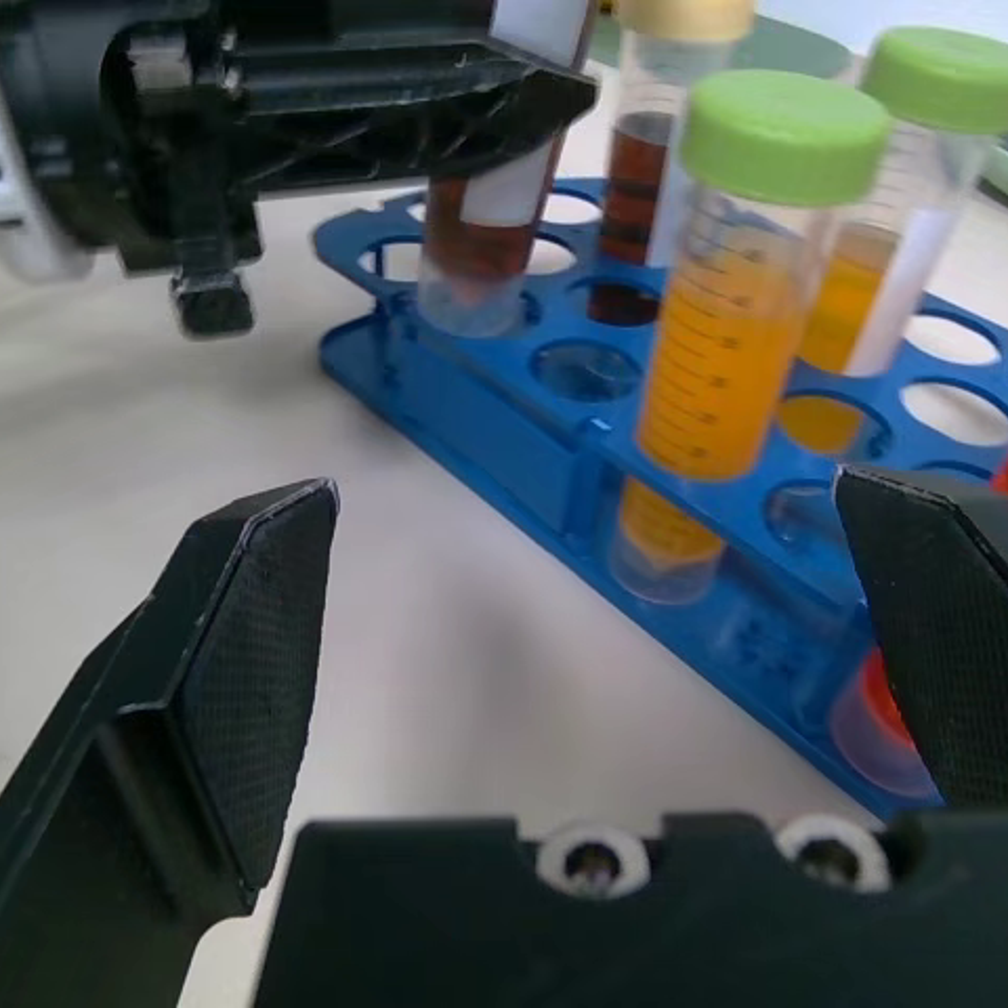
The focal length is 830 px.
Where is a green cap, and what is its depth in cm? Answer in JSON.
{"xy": [773, 135], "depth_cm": 12.7}
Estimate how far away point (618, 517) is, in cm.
20.1
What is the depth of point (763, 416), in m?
0.17
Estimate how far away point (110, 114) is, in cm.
13.9
